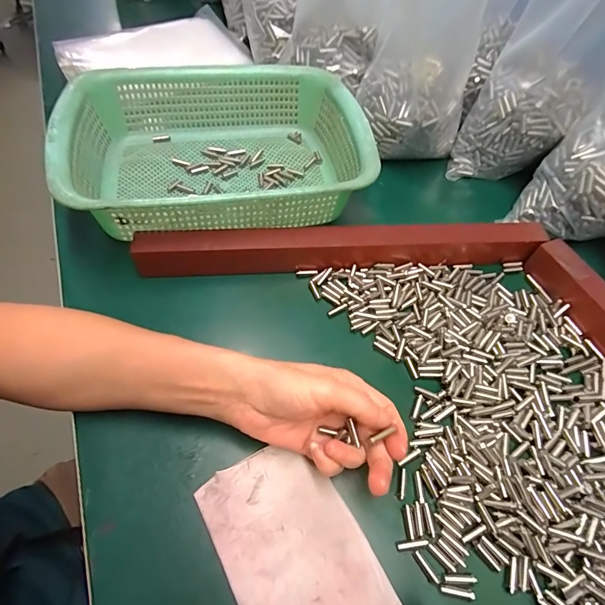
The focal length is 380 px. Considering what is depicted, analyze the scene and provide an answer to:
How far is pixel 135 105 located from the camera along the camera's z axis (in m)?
0.440

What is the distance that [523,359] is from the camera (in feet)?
1.113

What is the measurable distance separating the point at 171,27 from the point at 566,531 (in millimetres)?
777

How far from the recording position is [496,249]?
0.403 metres

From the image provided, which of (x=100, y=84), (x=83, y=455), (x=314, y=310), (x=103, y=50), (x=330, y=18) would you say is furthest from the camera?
(x=103, y=50)

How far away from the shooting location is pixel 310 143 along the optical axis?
485mm

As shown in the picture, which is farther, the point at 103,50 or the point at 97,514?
the point at 103,50

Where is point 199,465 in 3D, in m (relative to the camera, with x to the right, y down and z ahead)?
(-0.075, 0.119, 0.281)

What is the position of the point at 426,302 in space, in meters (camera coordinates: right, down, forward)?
(0.118, 0.000, 0.365)

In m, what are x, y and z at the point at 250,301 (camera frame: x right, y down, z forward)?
(-0.048, -0.001, 0.355)

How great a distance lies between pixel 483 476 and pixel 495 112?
384 millimetres

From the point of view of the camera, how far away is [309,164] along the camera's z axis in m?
0.463

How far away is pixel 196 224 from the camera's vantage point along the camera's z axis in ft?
1.172

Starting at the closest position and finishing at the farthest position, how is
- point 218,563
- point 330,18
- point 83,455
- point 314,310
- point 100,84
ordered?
1. point 218,563
2. point 83,455
3. point 314,310
4. point 100,84
5. point 330,18

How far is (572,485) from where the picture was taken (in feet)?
0.918

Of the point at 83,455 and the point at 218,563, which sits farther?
the point at 83,455

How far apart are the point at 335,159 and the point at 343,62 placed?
0.447ft

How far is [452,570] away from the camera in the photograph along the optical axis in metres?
0.251

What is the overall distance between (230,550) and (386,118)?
438 mm

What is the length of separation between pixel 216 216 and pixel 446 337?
0.235 m

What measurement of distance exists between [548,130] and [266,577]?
489mm

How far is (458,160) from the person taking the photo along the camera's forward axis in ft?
1.571

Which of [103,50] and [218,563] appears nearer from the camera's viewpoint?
[218,563]
